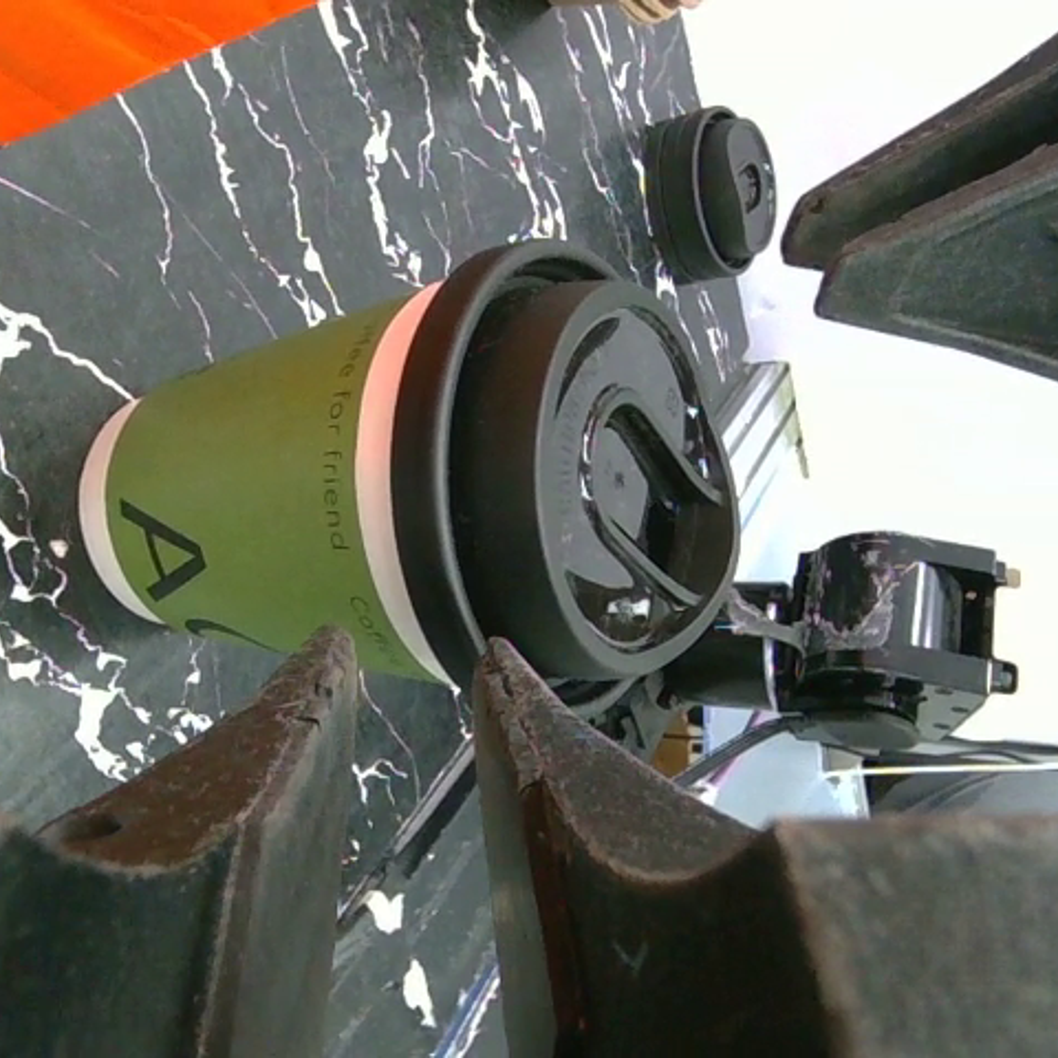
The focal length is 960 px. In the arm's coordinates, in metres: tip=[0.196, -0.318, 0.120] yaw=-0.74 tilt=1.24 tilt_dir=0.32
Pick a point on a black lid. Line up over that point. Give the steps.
Black lid: at (589, 463)
Spot straight below the gripper: (21, 641)
Offset right in the image ≈ 0.023 m
Offset up in the image ≈ 0.031 m
Image right, in the arm's axes = (cos(yaw), sin(yaw)) = (cos(-0.74), sin(-0.74)) = (0.738, -0.674)
Image up, in the arm's axes = (-sin(yaw), cos(yaw)) = (0.674, 0.738)
Move = offset right × image right + offset up × image up = 0.023 × (0.738, -0.674) + 0.031 × (0.674, 0.738) = (0.038, 0.007) m
Target = tip + move = (0.196, -0.318) + (0.038, 0.007) = (0.234, -0.311) m
Length of the move = √(0.038² + 0.007²) = 0.039 m
Lined up before the move (within 0.02 m)? 0.039 ≥ 0.02, so no
